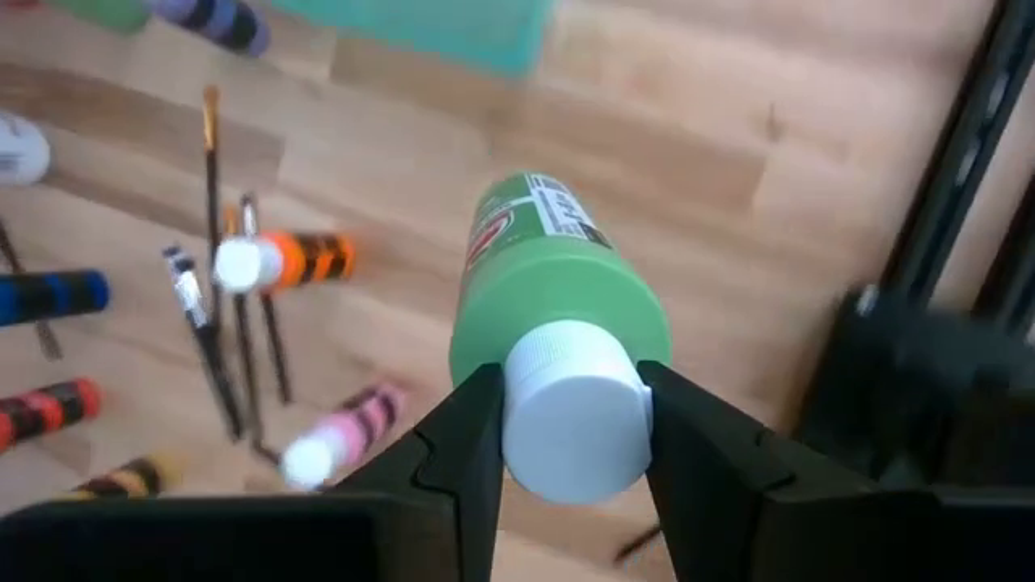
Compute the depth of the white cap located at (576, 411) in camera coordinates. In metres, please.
Somewhere near 0.085 metres.
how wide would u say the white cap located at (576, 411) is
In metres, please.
Around 0.024 metres, I'd say.
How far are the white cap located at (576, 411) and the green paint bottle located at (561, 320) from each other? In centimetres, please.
I get 2.3 centimetres.
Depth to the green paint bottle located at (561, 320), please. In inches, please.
It's about 4.1 inches away.
